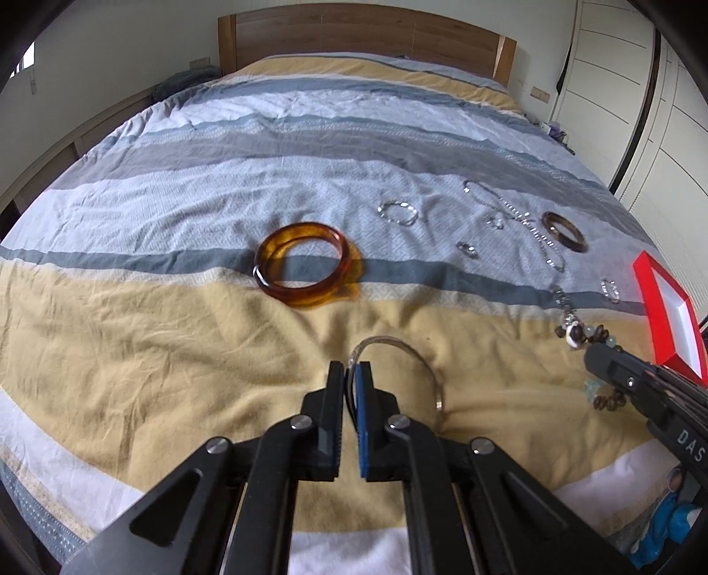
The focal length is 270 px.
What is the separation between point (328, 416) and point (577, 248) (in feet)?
1.205

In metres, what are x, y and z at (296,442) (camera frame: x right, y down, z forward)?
(-0.015, 0.041, 0.068)

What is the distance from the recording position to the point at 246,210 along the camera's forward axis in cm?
24.2

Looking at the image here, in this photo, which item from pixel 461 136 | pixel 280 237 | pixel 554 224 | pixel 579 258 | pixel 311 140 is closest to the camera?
pixel 280 237

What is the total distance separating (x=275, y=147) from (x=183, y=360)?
32.5 cm

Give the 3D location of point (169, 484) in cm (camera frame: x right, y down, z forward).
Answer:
(-4.6, 4.7, 4.5)

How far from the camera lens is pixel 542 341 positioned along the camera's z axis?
0.597ft

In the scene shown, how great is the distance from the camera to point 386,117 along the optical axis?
1.638 ft

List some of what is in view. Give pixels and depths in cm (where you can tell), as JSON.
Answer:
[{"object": "bed", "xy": [132, 319], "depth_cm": 16.1}, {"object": "thin bangle", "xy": [400, 354]}]

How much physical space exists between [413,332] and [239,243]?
0.158 m

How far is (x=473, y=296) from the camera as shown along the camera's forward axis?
0.657ft

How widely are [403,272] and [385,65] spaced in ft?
4.411

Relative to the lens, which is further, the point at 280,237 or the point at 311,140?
the point at 311,140

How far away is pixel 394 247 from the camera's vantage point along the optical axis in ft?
0.725

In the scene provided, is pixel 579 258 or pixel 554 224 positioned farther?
pixel 554 224

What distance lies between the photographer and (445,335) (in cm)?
17.5

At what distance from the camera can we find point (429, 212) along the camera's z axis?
265mm

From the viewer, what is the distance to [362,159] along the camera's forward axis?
1.068ft
